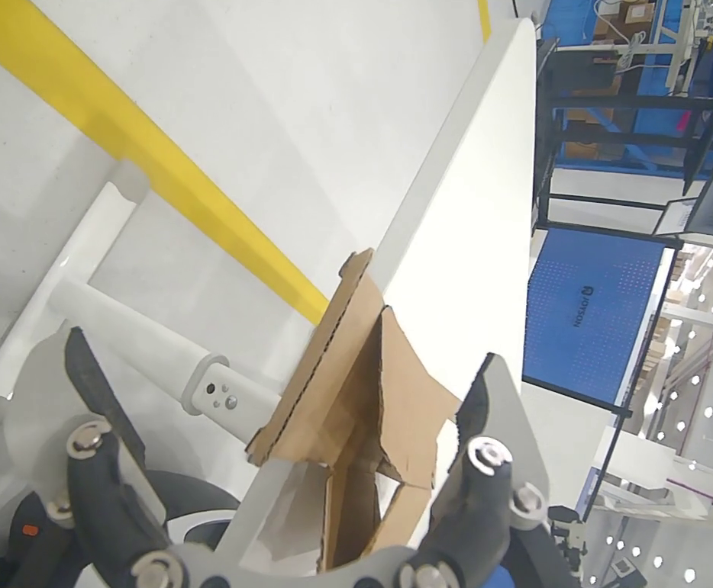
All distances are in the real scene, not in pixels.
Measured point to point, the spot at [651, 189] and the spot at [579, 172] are 51 cm apart.
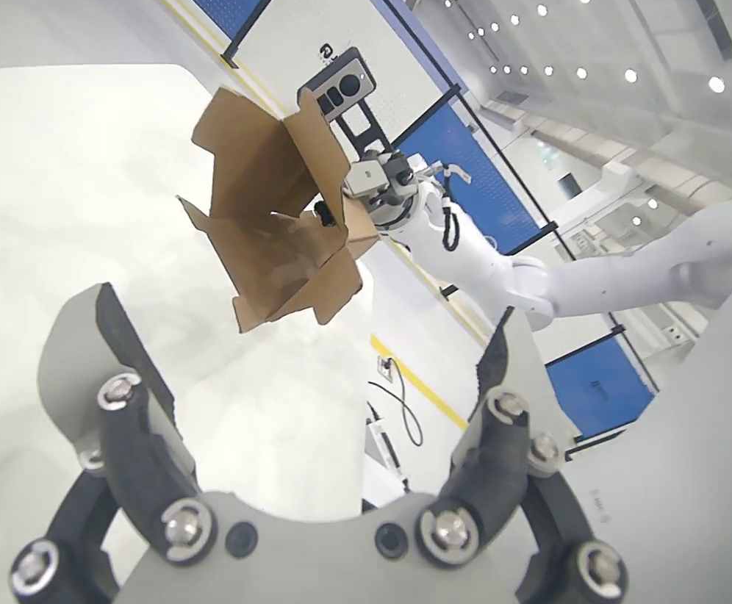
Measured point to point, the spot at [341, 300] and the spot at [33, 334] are 23 cm apart.
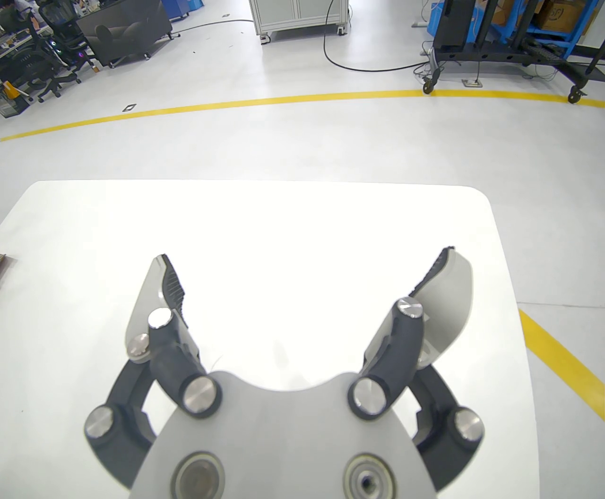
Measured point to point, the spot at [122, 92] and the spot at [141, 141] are 108 cm apart.
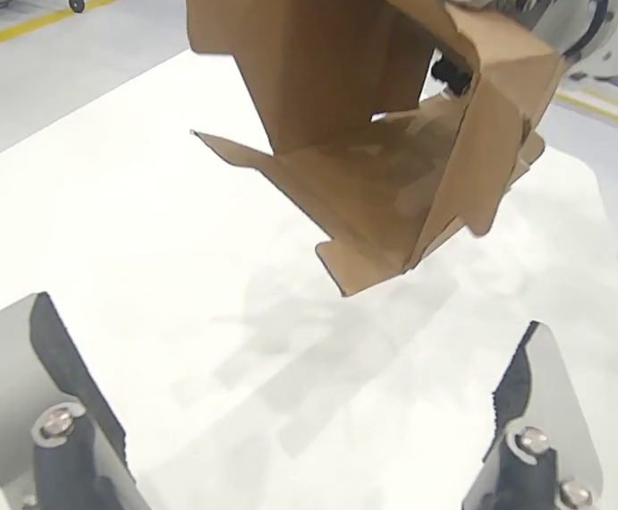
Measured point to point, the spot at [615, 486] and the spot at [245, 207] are 36 cm apart.
